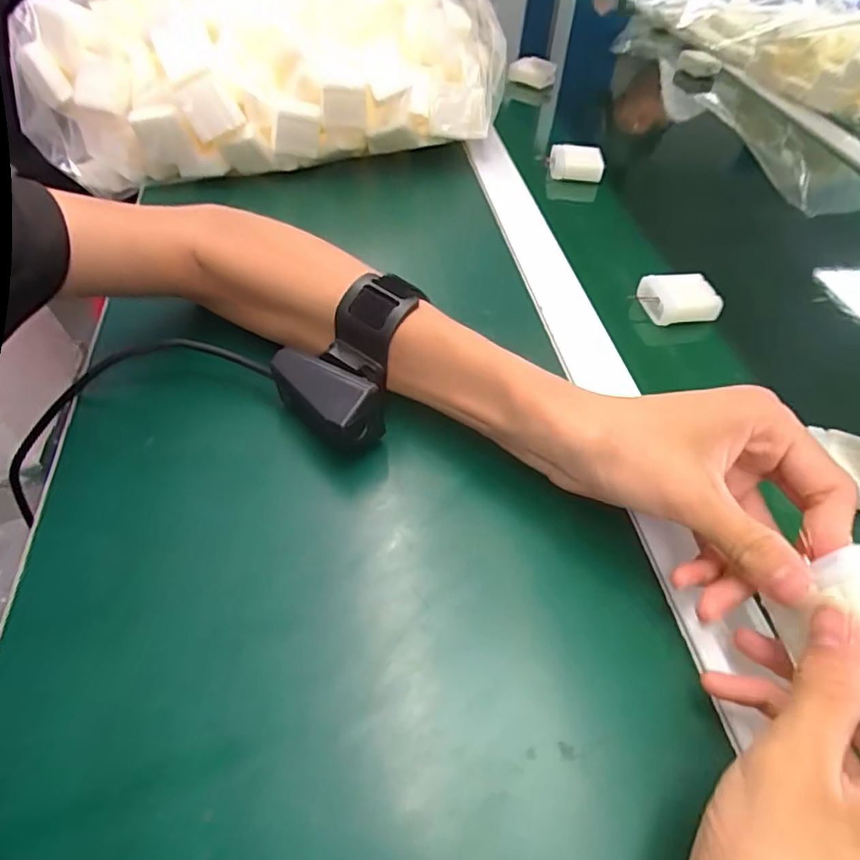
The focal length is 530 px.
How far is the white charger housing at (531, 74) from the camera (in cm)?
66.4
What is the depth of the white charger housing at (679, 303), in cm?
39.4
